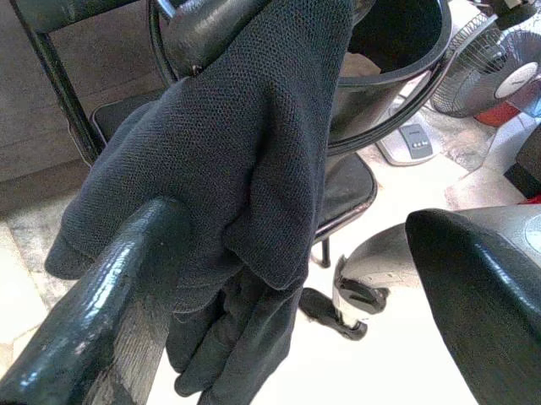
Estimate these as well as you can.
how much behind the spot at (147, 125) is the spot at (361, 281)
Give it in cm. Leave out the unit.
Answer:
41.1
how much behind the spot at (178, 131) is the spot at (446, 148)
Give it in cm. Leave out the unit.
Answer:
105.7
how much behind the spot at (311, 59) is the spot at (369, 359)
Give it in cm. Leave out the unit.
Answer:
69.7
